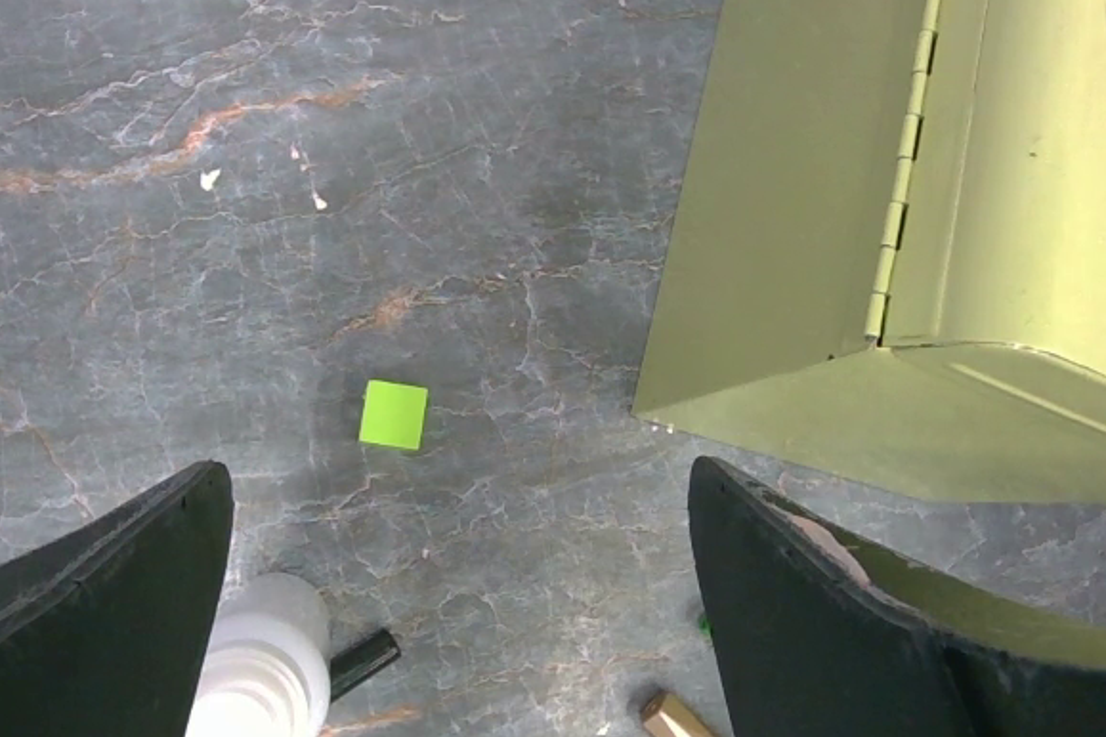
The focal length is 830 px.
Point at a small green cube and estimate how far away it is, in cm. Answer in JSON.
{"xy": [396, 401], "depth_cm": 32.9}
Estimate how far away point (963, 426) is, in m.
0.244
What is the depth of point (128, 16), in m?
0.359
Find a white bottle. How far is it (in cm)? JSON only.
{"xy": [260, 707], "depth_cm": 19.0}
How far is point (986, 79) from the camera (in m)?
0.195
